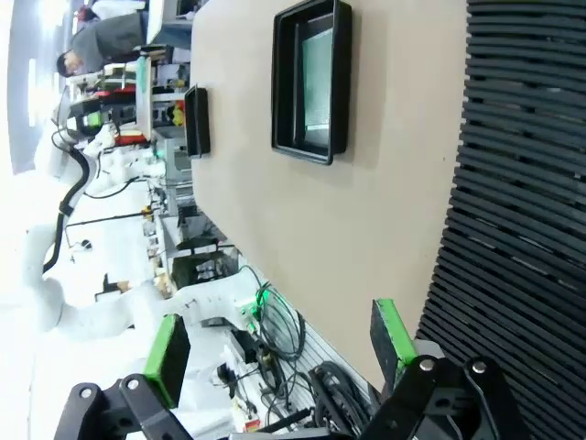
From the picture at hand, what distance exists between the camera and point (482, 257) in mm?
209

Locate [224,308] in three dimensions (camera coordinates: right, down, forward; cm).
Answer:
(-21.2, 24.7, 96.9)

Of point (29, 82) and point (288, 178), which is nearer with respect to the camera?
point (288, 178)

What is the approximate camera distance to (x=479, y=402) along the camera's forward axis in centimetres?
7.8

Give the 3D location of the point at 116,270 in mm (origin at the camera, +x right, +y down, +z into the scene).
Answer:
(-1376, 340, 2297)

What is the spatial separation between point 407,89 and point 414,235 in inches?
5.17

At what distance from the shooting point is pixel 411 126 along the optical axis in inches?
10.68

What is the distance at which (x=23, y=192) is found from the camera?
10.281 ft

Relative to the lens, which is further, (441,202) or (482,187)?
(441,202)

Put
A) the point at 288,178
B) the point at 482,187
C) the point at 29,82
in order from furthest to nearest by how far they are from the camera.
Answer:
the point at 29,82 → the point at 288,178 → the point at 482,187

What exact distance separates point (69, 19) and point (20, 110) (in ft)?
12.00

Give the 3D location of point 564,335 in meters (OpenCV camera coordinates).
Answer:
(0.170, 0.068, 0.152)

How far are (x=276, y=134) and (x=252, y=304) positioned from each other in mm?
663

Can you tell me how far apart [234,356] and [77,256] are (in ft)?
6.66

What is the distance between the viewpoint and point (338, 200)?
383 mm

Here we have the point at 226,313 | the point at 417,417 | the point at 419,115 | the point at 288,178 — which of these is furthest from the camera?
the point at 226,313

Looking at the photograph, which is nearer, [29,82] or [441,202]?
[441,202]

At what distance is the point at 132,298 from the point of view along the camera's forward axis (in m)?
0.89

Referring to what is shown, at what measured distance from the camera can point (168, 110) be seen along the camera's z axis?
14.135 ft

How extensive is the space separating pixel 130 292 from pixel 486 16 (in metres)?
1.03

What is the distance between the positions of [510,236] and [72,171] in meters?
0.86

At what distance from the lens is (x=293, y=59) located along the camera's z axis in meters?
0.40

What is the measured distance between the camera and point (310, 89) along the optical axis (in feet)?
1.28
